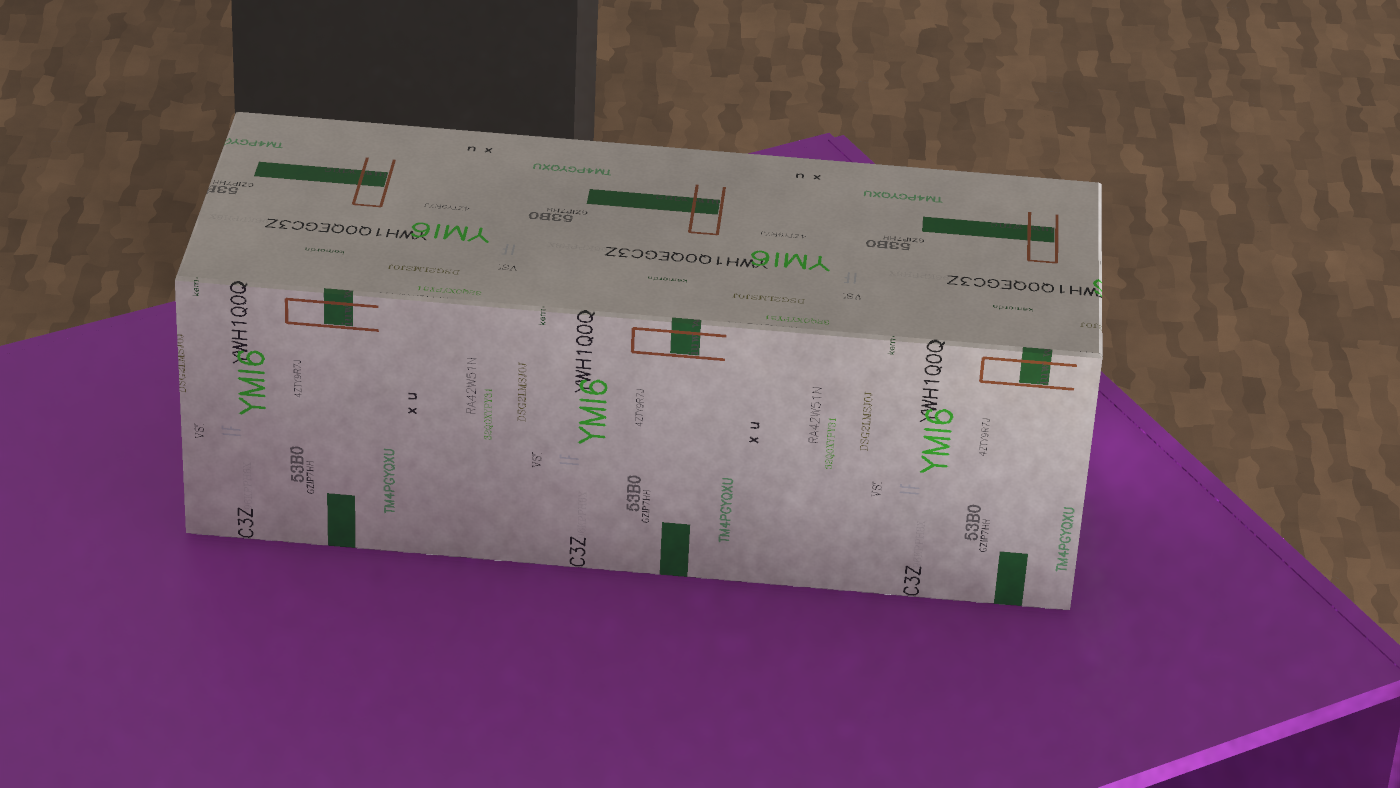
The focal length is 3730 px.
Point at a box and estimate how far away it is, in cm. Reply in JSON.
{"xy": [642, 359], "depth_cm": 84.2}
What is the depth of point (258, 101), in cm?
256.1
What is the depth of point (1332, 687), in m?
0.855
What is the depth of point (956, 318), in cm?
84.1
